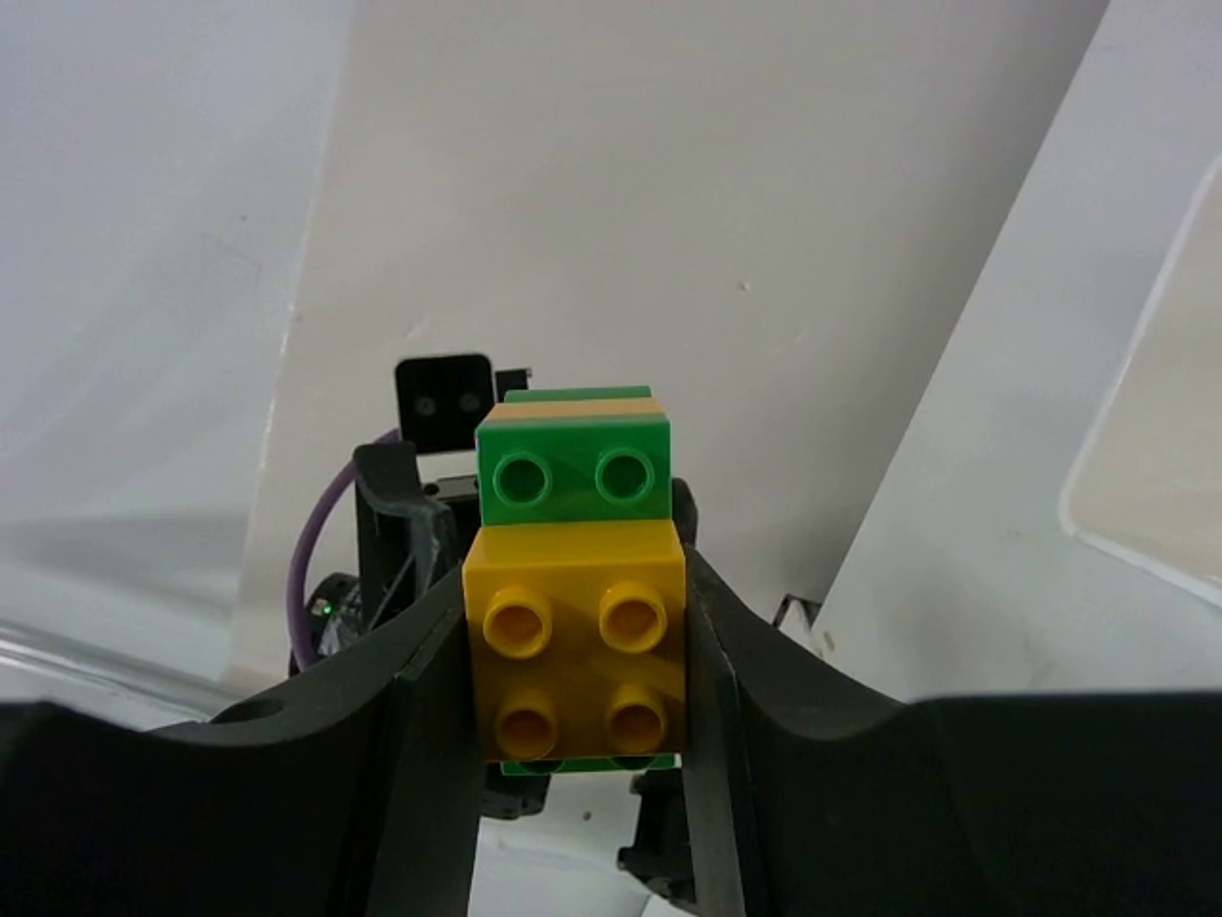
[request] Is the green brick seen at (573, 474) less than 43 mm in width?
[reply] yep
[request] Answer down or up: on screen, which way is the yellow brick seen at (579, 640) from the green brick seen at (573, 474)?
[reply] down
